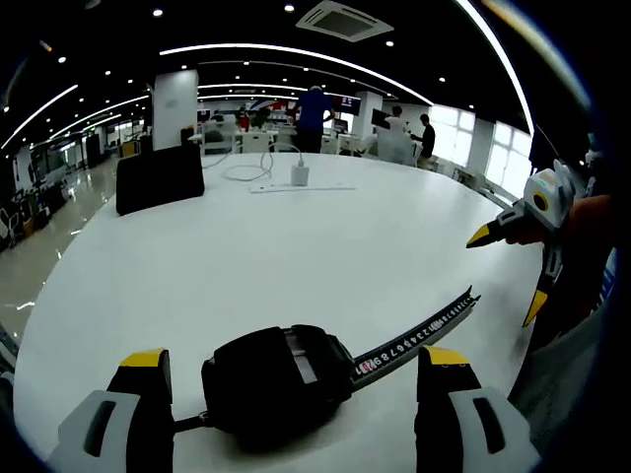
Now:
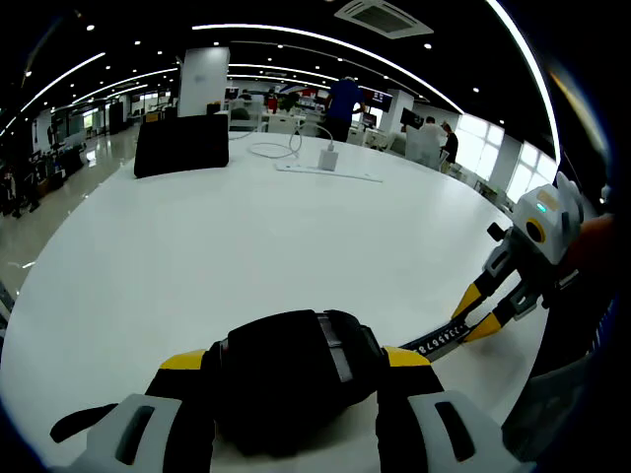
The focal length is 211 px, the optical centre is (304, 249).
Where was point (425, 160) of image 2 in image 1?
[399, 157]
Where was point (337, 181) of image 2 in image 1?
[312, 195]
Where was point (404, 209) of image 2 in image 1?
[379, 212]
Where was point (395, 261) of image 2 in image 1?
[373, 266]
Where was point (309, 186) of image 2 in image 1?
[283, 205]
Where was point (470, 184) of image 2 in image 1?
[448, 174]
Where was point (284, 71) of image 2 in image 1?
[253, 87]
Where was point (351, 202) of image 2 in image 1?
[325, 214]
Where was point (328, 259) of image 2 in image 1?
[306, 274]
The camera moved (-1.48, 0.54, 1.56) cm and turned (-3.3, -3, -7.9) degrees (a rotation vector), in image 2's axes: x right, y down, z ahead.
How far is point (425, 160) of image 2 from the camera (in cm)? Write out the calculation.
Match in image 1: (399, 157)
Lens distortion: too large to triangulate
Depth ≈ 141.6 cm
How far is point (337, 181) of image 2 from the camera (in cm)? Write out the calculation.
Match in image 1: (312, 195)
Lens distortion: small
Corrected for the turn = (312, 195) rotated by (3.3, 3, 7.9) degrees = (332, 184)
Disparity in x = 332 - 337 = -5 px, too small to triangulate
Depth ≈ 46.1 cm
